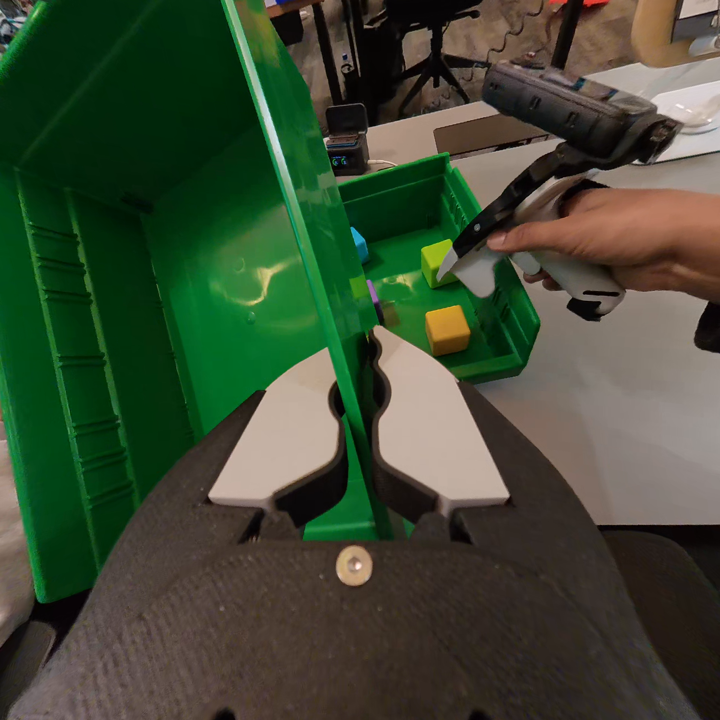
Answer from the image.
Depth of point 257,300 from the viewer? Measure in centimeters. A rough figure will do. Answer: The camera is 22 centimeters from point 257,300.
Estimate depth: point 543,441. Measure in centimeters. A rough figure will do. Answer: Roughly 31 centimeters from the viewpoint.
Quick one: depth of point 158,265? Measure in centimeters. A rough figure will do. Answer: That's 25 centimeters.
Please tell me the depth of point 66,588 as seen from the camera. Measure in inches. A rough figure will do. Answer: 6 inches or so.
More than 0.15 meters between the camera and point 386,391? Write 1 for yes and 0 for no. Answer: 0
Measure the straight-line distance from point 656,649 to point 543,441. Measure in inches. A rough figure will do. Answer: I get 6 inches.
